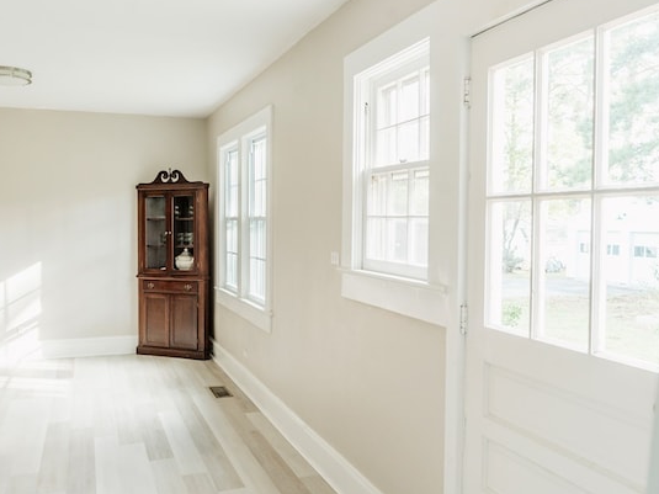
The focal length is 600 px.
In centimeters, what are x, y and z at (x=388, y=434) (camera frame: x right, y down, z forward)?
(26, 83, 267)

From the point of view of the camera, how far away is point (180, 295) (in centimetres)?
608

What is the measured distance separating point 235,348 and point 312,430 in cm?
191

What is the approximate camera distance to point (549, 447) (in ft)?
5.78

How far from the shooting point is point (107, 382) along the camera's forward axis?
5.10m

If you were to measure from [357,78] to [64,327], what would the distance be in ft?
15.2

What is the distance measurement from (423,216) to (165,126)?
4671mm

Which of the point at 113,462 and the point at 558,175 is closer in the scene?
the point at 558,175

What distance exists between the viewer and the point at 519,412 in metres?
1.89

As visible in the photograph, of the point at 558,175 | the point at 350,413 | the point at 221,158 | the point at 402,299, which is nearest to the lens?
the point at 558,175

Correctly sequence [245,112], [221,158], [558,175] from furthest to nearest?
[221,158]
[245,112]
[558,175]

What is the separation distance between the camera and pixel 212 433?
154 inches

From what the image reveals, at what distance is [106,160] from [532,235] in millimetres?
5394

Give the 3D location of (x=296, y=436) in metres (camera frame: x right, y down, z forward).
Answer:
(-0.21, 1.19, 3.73)

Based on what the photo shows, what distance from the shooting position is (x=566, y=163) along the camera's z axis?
1.72m

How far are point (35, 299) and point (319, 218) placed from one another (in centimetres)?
401

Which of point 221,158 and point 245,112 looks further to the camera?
point 221,158

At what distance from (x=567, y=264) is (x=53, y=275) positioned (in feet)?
18.4

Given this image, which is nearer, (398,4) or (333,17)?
(398,4)

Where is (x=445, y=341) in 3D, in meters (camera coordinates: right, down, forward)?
(0.43, 0.35, 2.23)

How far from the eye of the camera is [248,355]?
16.1ft

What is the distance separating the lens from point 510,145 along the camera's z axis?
194cm

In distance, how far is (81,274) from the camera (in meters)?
6.19
